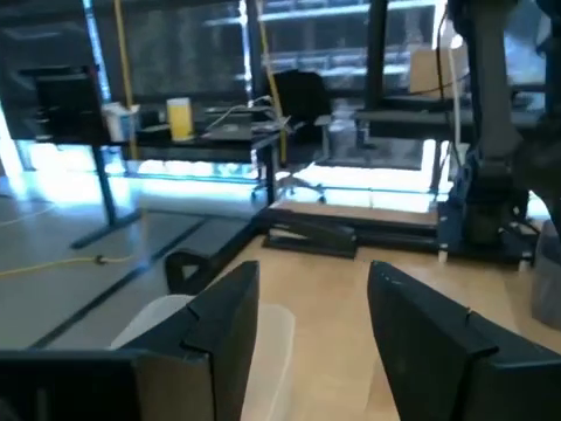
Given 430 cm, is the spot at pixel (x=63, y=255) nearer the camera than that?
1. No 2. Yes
2. Yes
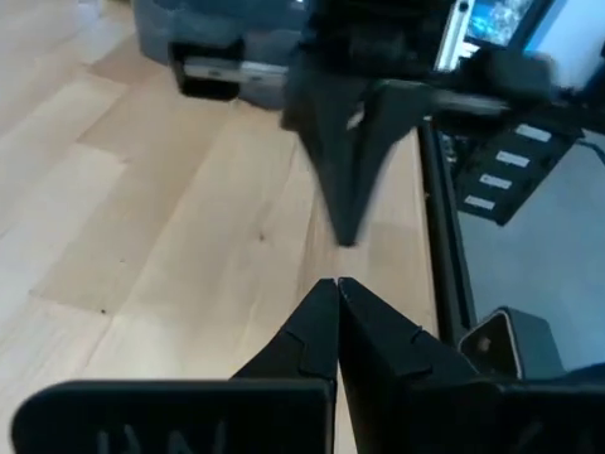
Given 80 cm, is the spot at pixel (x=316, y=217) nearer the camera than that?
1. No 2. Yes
2. Yes
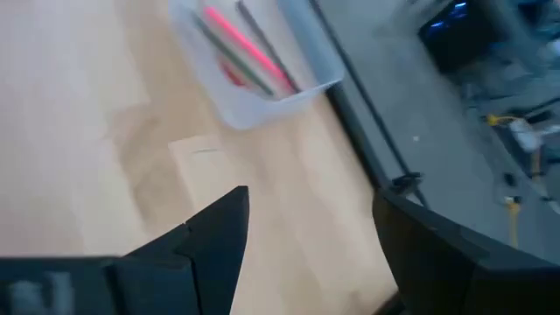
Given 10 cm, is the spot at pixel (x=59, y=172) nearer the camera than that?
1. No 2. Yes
1. No
